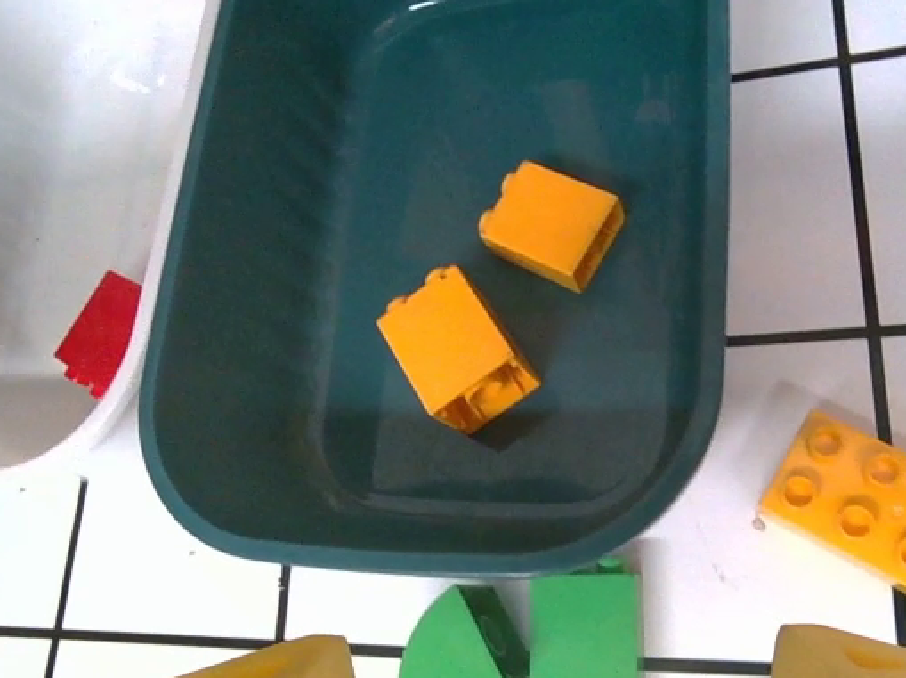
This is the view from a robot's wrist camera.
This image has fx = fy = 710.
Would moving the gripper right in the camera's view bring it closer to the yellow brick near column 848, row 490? yes
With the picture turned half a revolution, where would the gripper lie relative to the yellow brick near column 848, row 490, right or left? right
